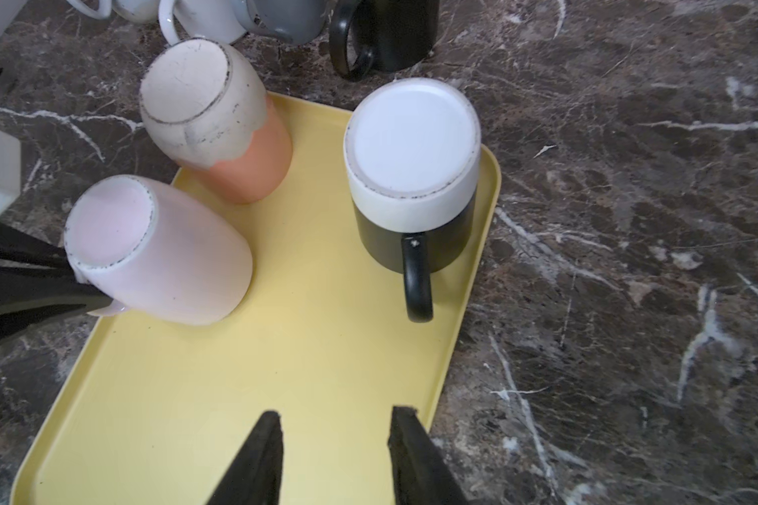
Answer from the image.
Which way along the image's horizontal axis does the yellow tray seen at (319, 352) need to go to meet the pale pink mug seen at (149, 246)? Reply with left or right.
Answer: left
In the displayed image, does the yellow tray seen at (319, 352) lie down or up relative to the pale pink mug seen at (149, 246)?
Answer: down
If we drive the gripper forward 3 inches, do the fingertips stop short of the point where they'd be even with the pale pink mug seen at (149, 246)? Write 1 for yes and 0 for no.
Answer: 1
